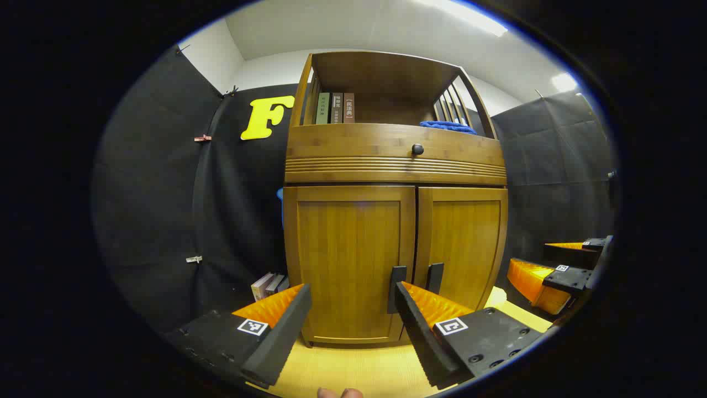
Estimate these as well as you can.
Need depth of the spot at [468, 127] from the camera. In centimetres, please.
41.9
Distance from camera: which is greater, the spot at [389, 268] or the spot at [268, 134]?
spot at [268, 134]
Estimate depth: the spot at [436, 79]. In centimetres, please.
52.2
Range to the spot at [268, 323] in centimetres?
7.2
